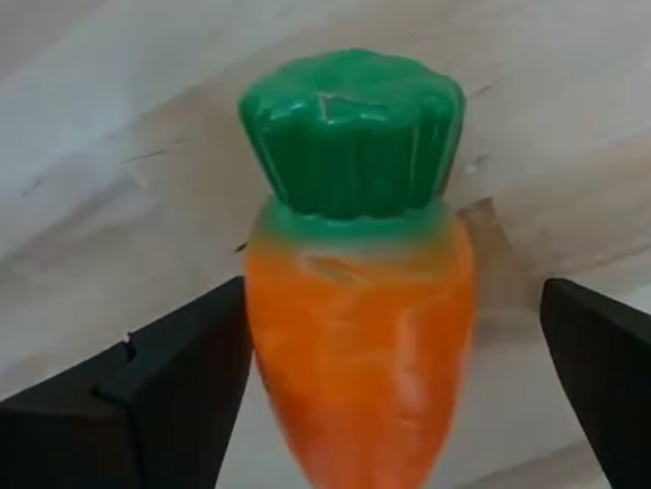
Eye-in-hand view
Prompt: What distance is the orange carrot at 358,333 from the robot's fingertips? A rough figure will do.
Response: roughly 2 centimetres

